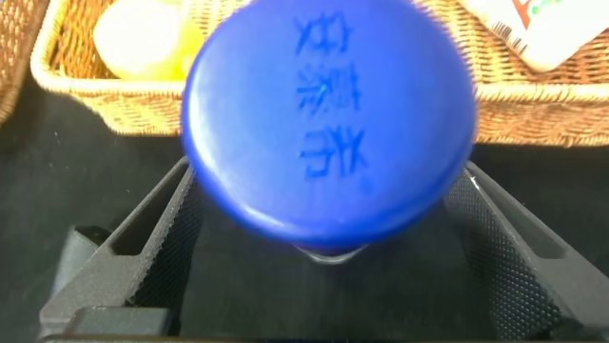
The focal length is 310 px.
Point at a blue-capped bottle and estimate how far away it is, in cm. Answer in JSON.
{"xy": [328, 109], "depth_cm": 6.3}
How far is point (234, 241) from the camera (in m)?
0.213
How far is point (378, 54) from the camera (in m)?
0.065
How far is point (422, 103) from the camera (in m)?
0.062
